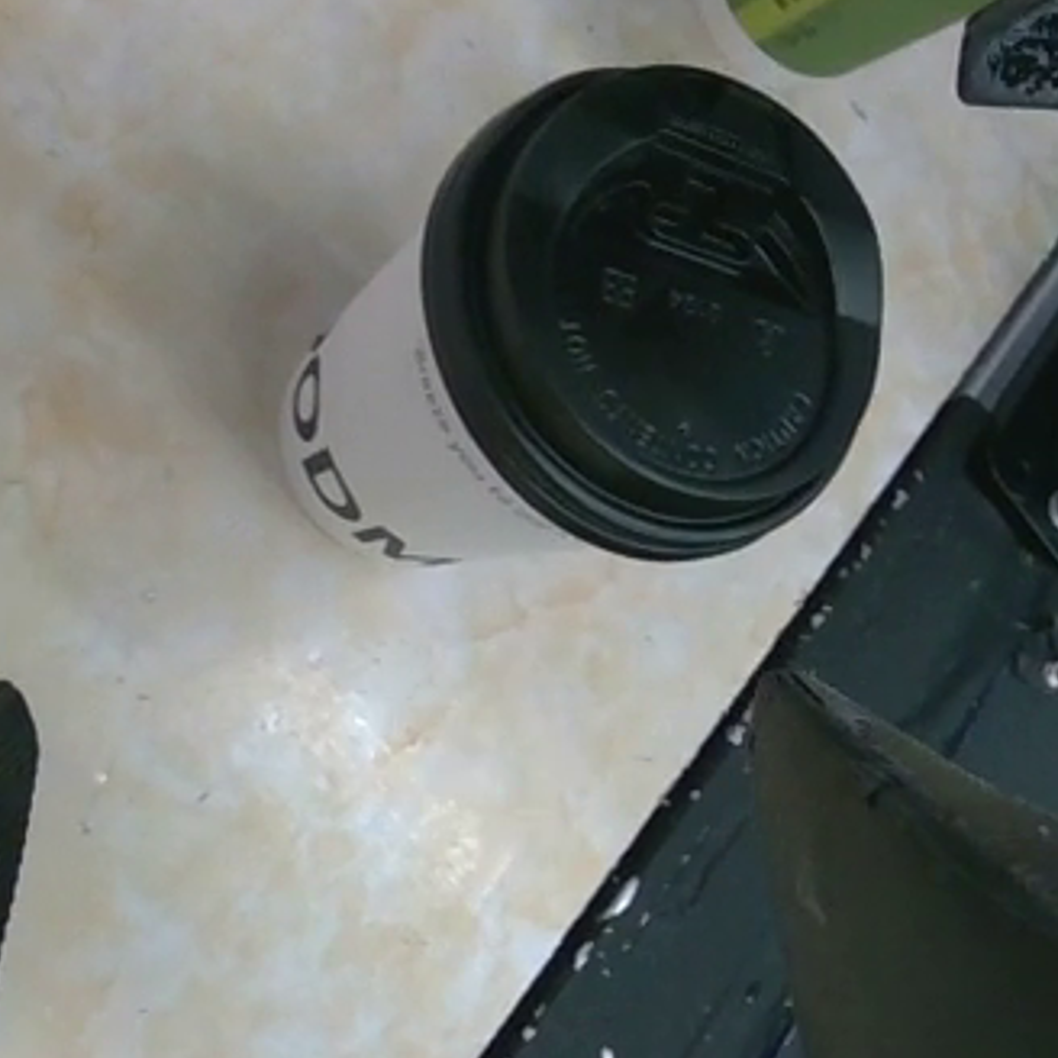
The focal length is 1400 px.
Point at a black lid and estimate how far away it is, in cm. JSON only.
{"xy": [666, 240], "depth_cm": 24.2}
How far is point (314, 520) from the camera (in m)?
0.336
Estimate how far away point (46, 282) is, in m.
0.316
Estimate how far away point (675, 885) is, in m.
0.365
